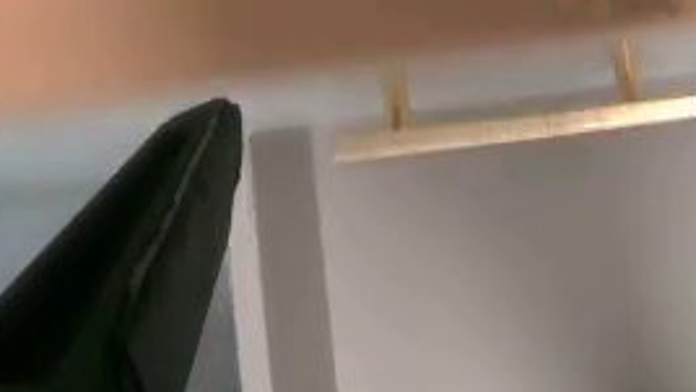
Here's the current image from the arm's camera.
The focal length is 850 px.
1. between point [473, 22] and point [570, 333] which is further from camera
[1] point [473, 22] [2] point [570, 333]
2
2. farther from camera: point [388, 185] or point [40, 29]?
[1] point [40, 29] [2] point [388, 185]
2
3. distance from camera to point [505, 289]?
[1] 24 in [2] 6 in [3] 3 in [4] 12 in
1
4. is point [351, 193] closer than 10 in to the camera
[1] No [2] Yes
1
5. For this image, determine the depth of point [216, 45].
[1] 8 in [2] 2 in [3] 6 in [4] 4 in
1
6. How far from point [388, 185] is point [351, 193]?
1 in.
